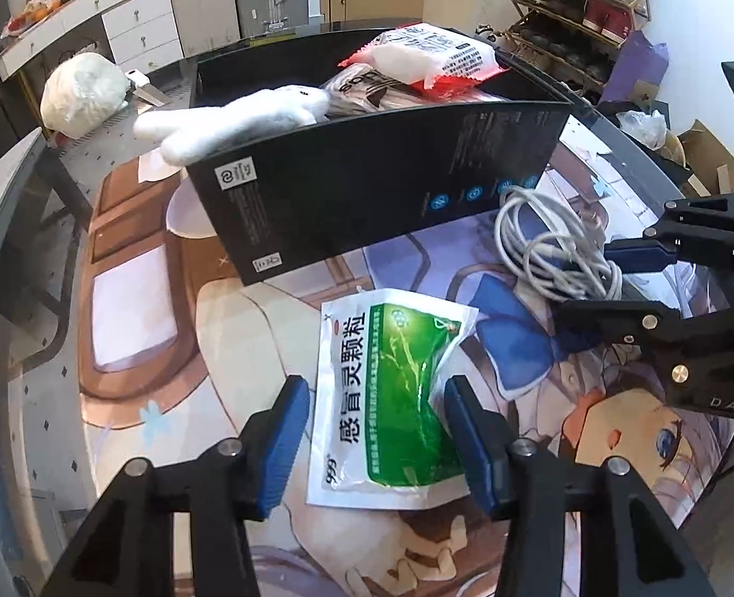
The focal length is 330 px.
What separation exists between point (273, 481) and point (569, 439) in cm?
12.0

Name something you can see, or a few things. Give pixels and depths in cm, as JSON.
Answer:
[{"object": "red-and-white packet", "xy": [427, 54], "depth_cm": 11.6}, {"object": "printed mat", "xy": [161, 349], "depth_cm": 13.2}, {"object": "black box", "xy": [378, 192], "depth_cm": 13.2}, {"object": "white plush toy", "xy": [232, 119], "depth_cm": 8.9}, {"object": "green-and-white sachet", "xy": [395, 398], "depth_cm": 12.1}]

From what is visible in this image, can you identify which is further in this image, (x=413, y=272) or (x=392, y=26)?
(x=392, y=26)

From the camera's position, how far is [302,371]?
0.131 meters

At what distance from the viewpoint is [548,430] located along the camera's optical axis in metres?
0.118

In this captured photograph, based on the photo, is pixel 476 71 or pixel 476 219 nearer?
pixel 476 71

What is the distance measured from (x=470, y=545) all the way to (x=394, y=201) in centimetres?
14.7

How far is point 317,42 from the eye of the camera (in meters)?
0.154

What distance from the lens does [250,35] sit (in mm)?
1149

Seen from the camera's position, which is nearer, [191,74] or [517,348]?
[517,348]

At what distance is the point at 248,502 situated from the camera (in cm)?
6.1

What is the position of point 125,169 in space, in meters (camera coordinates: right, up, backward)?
(-0.194, 0.102, -0.198)

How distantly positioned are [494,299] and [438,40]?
132mm

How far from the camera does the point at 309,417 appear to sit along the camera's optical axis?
0.121 m

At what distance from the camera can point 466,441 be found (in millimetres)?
88

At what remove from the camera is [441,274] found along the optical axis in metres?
0.155

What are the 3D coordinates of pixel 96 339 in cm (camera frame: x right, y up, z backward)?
(-14.4, -2.2, -13.2)

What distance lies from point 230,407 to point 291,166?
0.095 m
